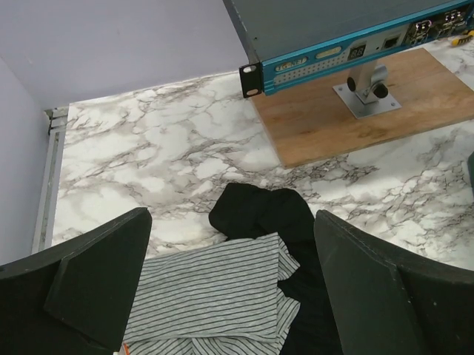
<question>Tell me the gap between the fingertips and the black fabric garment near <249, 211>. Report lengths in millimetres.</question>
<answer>284</answer>
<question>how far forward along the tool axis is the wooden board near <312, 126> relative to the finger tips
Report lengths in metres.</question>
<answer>0.350</answer>
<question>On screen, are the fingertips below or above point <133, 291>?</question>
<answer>above</answer>
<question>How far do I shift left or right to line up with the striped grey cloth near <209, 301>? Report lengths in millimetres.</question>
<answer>left 30</answer>
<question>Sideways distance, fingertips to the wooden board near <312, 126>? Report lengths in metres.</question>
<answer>right 0.145</answer>
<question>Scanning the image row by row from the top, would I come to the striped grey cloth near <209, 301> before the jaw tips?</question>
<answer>no</answer>
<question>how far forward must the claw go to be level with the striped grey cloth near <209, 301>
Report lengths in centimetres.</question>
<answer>3.5</answer>
